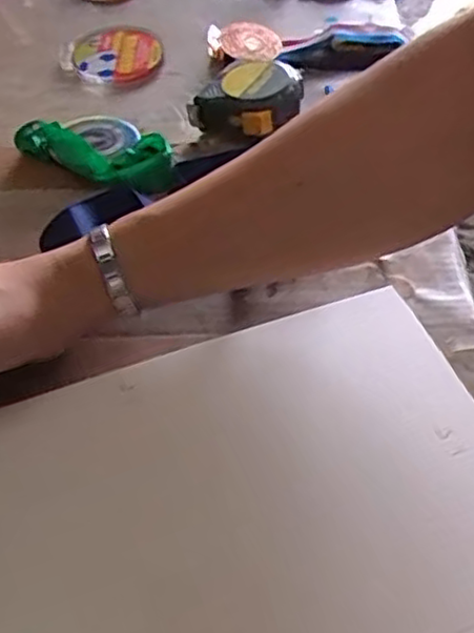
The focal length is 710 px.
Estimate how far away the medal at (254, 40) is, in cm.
56.8
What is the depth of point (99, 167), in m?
0.467
